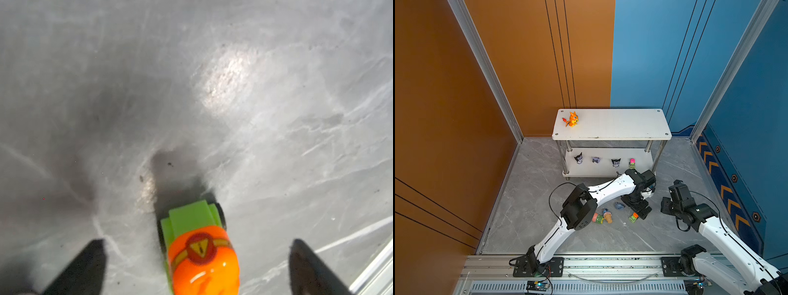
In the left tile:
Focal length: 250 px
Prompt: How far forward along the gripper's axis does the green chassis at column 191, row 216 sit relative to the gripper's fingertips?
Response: 0.5 in

